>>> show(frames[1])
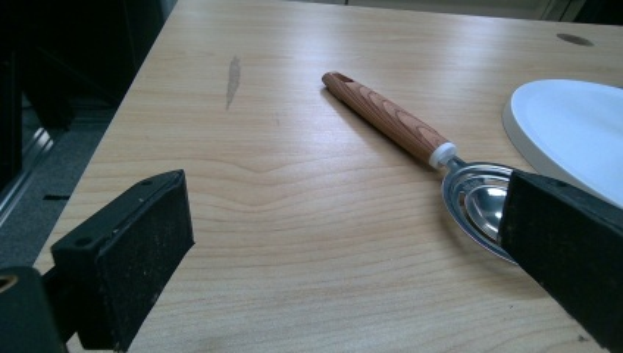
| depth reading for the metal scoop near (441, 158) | 18.3 cm |
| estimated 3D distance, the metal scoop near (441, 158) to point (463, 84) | 15.1 cm |
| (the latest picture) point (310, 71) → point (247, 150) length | 12.4 cm |
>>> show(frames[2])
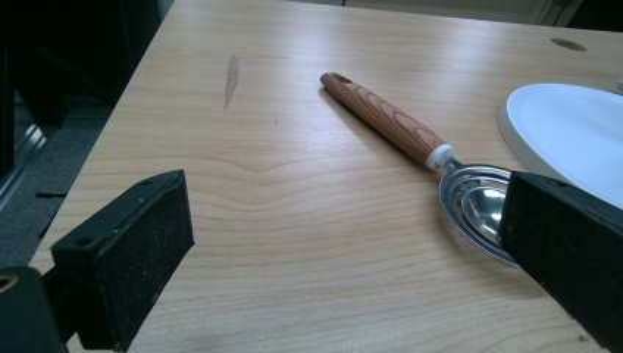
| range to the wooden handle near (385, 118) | 20.9 cm |
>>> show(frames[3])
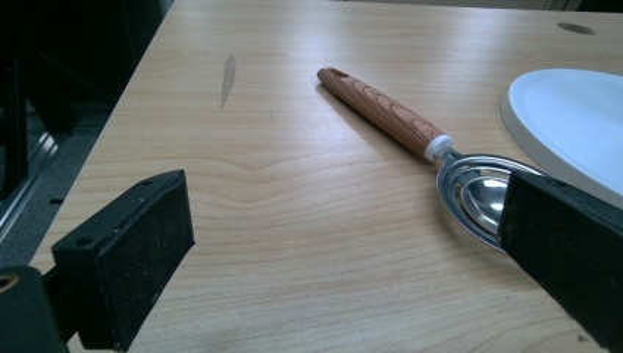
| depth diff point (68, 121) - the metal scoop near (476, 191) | 88.3 cm |
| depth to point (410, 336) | 11.9 cm |
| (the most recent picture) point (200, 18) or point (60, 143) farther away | point (60, 143) |
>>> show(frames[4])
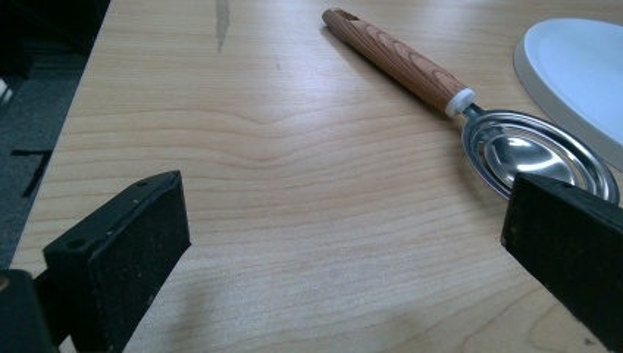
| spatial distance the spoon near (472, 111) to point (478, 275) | 9.0 cm |
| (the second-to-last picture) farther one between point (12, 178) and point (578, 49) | point (12, 178) |
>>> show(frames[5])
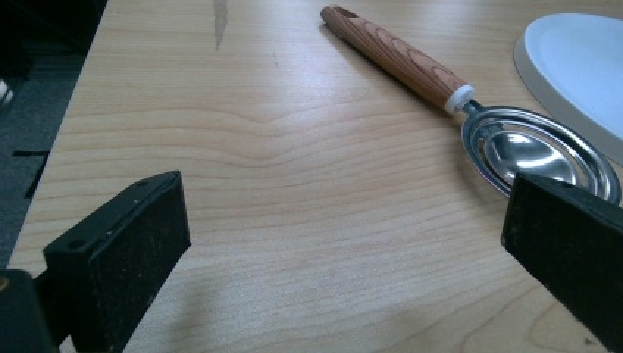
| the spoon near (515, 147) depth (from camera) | 15.8 cm |
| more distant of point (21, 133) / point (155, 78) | point (21, 133) |
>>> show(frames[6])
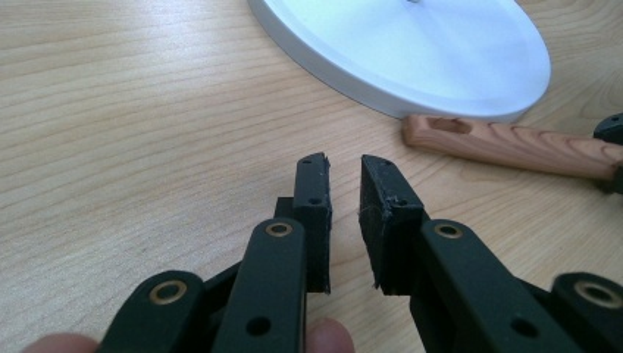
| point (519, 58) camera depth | 20.3 cm |
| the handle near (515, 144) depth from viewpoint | 14.5 cm |
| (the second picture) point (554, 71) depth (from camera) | 36.5 cm |
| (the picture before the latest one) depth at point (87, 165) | 13.2 cm |
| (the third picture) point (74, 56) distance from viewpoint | 102.7 cm |
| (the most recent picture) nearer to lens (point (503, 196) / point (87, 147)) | point (87, 147) |
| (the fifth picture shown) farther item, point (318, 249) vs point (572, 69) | point (572, 69) |
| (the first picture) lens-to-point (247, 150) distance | 19.2 cm |
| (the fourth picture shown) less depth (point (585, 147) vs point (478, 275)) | point (478, 275) |
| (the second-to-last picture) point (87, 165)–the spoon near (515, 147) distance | 19.7 cm |
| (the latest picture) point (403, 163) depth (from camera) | 14.2 cm |
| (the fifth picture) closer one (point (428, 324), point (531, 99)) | point (428, 324) |
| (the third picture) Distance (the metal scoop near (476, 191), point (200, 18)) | 33.5 cm |
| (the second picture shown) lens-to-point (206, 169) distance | 17.5 cm |
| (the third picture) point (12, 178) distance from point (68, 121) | 26.7 cm |
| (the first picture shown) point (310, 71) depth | 28.1 cm |
